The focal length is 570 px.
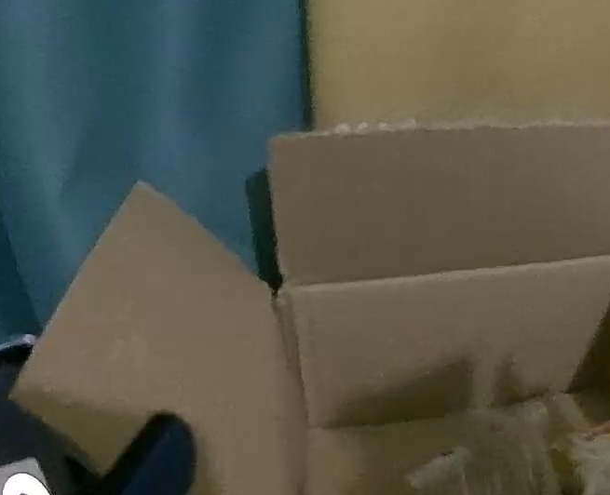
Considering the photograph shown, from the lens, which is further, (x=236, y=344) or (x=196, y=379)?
(x=236, y=344)

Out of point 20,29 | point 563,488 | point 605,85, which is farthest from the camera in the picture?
point 605,85

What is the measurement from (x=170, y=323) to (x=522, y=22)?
9.83 inches

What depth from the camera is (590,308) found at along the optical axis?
1.331ft

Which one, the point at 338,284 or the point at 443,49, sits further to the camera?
the point at 338,284

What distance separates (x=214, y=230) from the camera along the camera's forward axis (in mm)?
365

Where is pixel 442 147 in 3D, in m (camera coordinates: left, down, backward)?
(-0.082, -0.061, -0.334)

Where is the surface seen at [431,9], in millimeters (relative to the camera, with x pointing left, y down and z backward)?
(-66, -134, -295)

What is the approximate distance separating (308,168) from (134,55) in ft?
0.40

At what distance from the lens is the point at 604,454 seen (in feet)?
0.90

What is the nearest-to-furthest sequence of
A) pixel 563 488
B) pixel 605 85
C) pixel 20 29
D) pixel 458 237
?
pixel 20 29 < pixel 563 488 < pixel 605 85 < pixel 458 237

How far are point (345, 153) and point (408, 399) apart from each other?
201 mm

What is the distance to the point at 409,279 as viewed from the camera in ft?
1.27

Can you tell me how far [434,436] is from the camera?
1.352ft

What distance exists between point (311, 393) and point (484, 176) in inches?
7.88

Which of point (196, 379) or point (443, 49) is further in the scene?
point (443, 49)

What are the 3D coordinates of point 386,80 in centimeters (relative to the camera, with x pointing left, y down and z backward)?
(-4.5, -9.6, -31.8)

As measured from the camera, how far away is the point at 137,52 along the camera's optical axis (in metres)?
0.29

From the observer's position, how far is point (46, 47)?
8.79 inches

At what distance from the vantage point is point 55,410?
165mm

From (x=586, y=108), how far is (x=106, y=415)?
31.8 cm

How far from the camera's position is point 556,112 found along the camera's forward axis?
32.6 centimetres

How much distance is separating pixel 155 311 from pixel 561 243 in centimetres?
28.2
